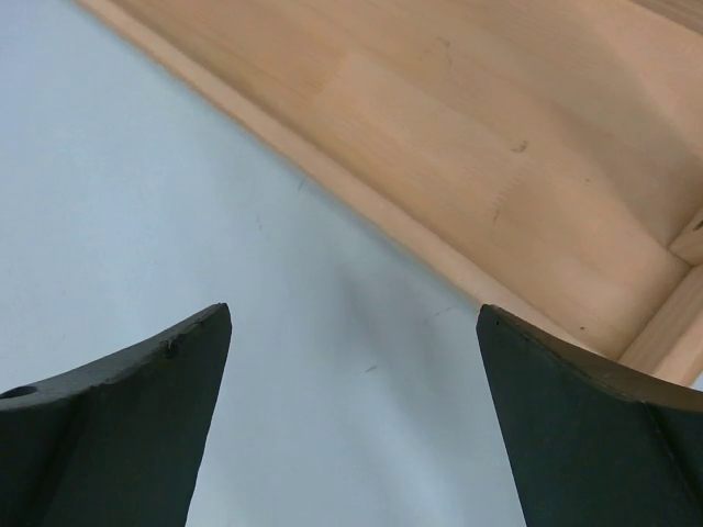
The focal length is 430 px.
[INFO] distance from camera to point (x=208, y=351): 129 mm
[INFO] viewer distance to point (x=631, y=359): 224 mm
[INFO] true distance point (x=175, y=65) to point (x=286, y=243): 137 mm
